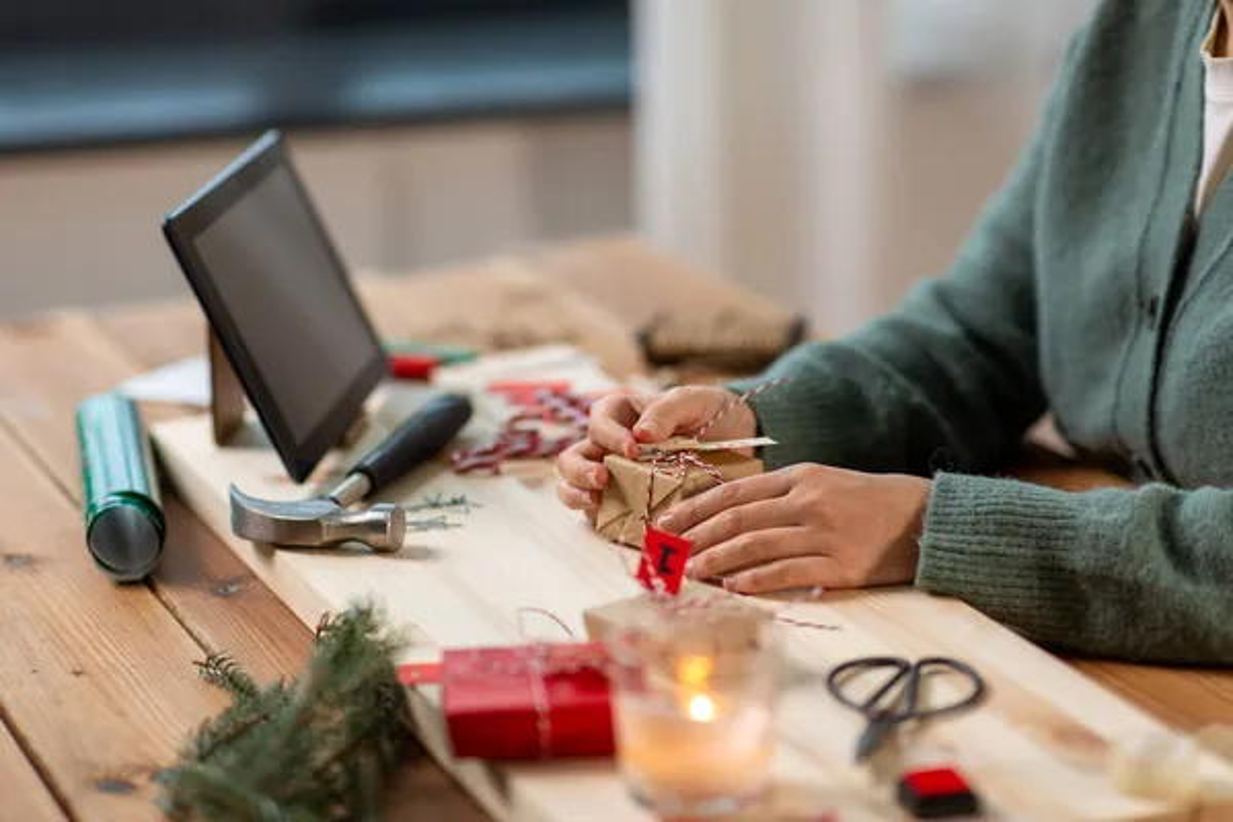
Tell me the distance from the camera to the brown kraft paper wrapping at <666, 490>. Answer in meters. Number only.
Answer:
1.9
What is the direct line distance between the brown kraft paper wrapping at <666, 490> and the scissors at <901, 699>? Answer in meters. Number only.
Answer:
0.3
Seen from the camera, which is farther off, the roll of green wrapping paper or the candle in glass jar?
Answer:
roll of green wrapping paper
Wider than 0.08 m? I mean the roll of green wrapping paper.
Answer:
no
